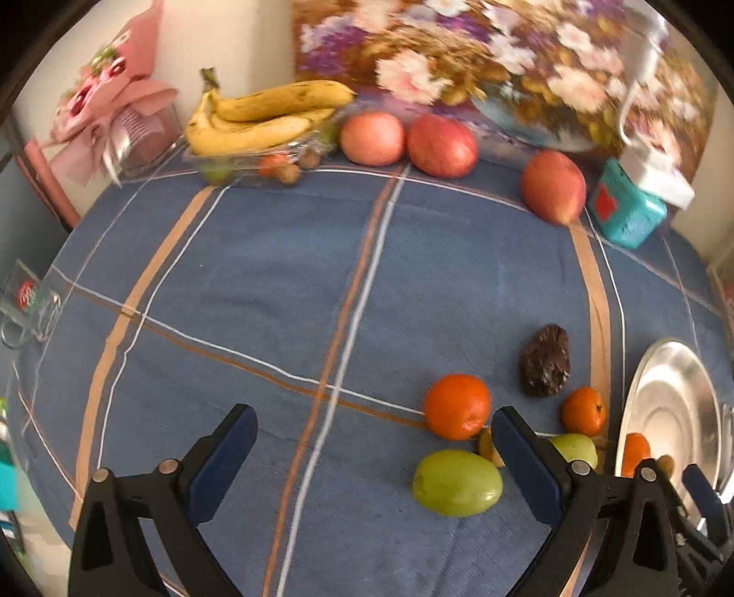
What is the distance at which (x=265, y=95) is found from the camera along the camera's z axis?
21.5 cm

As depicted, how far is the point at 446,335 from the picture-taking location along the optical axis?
18.9cm

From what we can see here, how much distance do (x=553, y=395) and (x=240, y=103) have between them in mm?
416

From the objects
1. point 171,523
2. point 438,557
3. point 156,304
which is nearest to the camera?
point 171,523

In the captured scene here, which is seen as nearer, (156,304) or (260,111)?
(156,304)

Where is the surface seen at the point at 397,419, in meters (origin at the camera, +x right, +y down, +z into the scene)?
(0.016, 0.060, 0.166)

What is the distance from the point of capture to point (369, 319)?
196 mm

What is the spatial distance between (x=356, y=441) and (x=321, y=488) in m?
0.037

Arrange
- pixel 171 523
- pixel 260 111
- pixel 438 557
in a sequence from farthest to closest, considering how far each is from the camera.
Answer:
pixel 260 111, pixel 438 557, pixel 171 523

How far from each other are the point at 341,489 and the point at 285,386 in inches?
2.97

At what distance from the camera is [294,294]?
0.207m

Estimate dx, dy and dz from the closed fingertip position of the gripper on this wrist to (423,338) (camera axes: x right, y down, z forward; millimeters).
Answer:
(36, -24, 58)

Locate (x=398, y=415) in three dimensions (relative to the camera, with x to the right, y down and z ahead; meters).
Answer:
(0.017, 0.057, 0.167)

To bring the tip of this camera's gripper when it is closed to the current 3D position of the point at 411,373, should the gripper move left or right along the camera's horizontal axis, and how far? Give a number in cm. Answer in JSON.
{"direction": "right", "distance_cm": 2.6}

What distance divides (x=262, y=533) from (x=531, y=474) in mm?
159

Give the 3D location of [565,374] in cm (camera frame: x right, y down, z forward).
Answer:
(12.4, 3.3, 14.7)

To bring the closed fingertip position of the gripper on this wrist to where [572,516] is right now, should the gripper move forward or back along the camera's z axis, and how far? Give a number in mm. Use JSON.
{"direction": "back", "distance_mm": 87}

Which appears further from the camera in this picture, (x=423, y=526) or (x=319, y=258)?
(x=319, y=258)

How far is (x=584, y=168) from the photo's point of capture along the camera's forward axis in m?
0.243

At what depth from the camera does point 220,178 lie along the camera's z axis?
0.267 m

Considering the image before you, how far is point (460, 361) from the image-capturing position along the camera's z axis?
0.181 meters

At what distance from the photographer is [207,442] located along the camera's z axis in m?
0.073

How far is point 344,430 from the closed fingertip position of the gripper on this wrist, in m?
0.048

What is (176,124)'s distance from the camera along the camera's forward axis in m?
0.347

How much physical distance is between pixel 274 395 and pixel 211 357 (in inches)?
2.36

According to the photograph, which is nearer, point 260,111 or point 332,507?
point 332,507

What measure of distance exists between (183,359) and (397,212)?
8.68 inches
